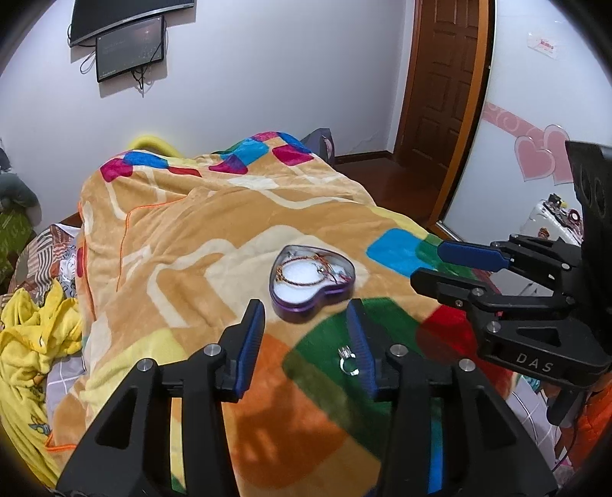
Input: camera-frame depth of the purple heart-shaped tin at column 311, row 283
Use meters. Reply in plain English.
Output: From the viewpoint of this photo, the purple heart-shaped tin at column 311, row 283 is 0.271 meters away.
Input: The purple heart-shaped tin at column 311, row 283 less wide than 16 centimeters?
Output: Yep.
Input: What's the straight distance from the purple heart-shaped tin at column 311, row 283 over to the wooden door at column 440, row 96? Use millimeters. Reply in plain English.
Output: Straight-line distance, the purple heart-shaped tin at column 311, row 283 to the wooden door at column 440, row 96: 1984 millimeters.
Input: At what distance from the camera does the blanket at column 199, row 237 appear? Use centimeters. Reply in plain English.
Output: Relative to the camera, the blanket at column 199, row 237 sits at a depth of 32.8 centimeters.
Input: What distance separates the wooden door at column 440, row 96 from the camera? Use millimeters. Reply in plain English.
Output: Measured from the camera, the wooden door at column 440, row 96 is 1379 millimeters away.
